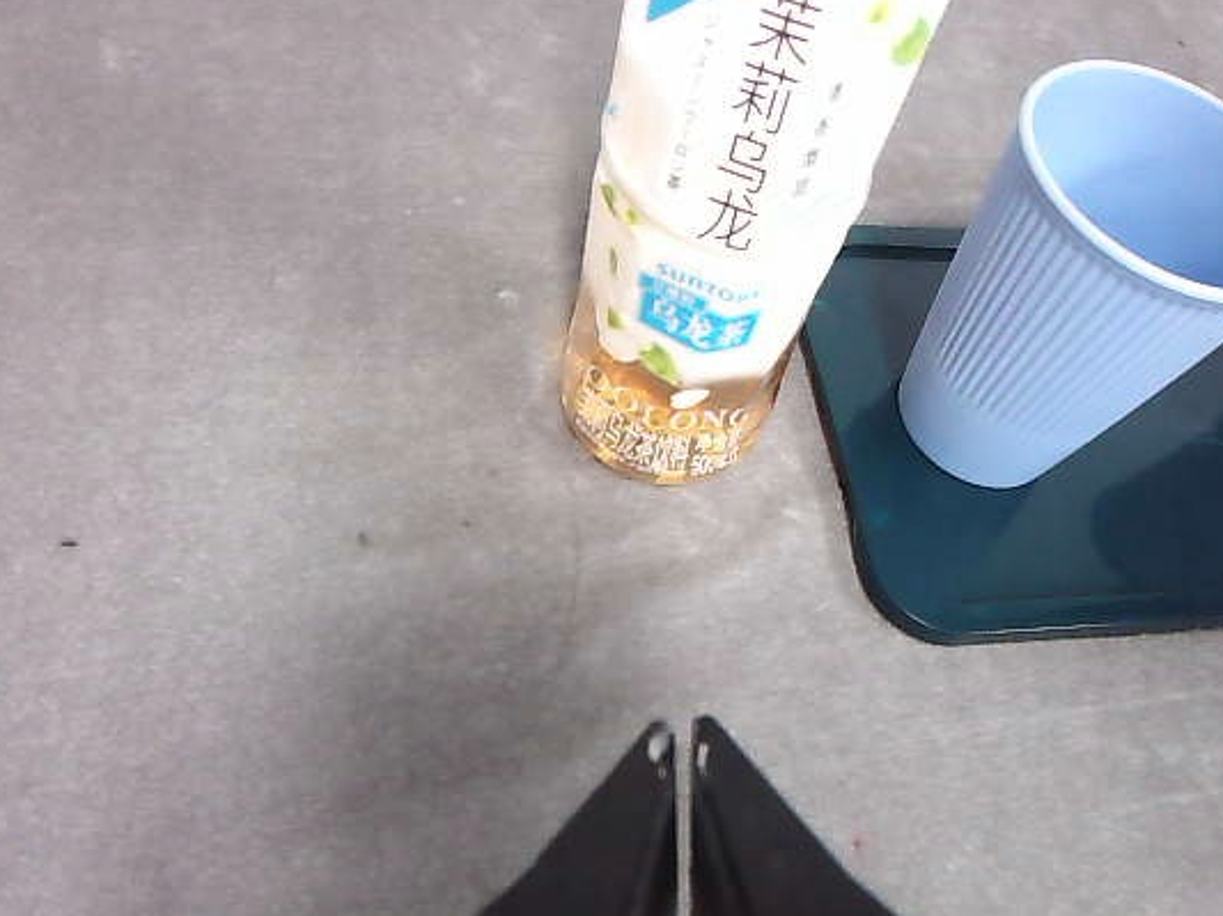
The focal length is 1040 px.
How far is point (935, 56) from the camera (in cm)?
47.9
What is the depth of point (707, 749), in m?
0.113
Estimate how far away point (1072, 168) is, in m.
0.311
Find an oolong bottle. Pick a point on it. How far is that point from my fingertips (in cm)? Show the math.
Where the fingertips would meet: at (693, 752), depth ≈ 12.3 cm
Oolong bottle: at (726, 205), depth ≈ 22.4 cm
Ahead = object depth - fingertip depth = 22.4 - 12.3 = 10.1 cm
Right of the fingertips ≈ 0.8 cm
Down from the fingertips ≈ -9.3 cm
Total distance = √(ahead² + right² + down²) = √(10.1² + 0.8² + (-9.3)²) = 13.8 cm
